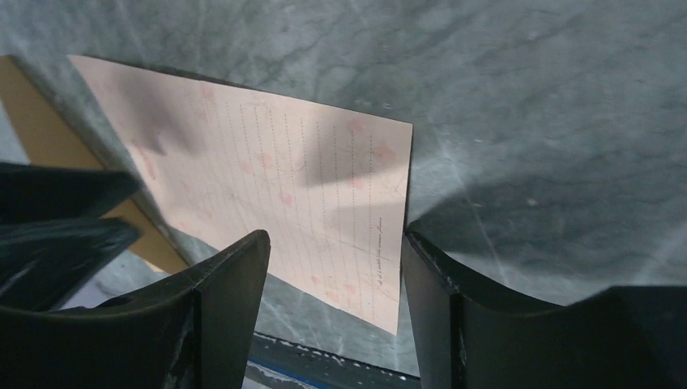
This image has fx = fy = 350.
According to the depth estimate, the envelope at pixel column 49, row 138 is 10.8 in from the camera.
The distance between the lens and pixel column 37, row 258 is 6.1 in.
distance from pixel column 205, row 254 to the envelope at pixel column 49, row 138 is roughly 6.0 in
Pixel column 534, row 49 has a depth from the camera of 3.4 in.
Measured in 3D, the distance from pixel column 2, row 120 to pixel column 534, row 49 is 19.6 in.
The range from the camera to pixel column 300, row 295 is 9.5 in.
